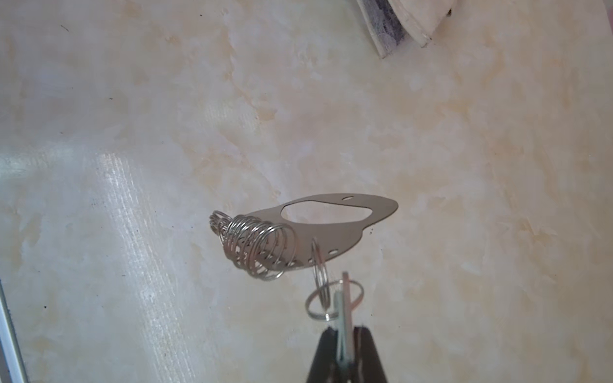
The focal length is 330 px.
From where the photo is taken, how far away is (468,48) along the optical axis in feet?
1.138

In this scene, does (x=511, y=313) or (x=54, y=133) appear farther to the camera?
(x=511, y=313)

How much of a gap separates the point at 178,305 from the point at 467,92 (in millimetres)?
371

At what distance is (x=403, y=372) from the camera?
35.9cm

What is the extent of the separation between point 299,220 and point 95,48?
255 millimetres

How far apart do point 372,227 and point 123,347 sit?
0.868 ft

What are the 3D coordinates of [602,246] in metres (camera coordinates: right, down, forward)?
(0.358, 0.062, 0.364)

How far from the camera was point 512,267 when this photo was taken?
36.0 cm

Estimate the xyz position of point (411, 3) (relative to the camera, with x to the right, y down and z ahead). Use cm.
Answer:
(9.4, -15.5, 26.9)

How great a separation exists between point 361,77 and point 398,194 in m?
0.125

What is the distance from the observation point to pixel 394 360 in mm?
358

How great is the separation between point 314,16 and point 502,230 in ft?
1.004

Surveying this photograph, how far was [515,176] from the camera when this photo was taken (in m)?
0.356

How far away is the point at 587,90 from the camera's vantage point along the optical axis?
0.354 metres

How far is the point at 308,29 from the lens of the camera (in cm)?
33.9

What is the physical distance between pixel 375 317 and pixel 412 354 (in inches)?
2.24

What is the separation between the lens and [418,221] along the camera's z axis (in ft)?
1.160

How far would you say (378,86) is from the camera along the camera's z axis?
0.345 metres

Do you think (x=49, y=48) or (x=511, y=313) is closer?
(x=49, y=48)

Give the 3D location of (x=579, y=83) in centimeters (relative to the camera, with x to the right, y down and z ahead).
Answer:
(33.1, -12.2, 35.4)
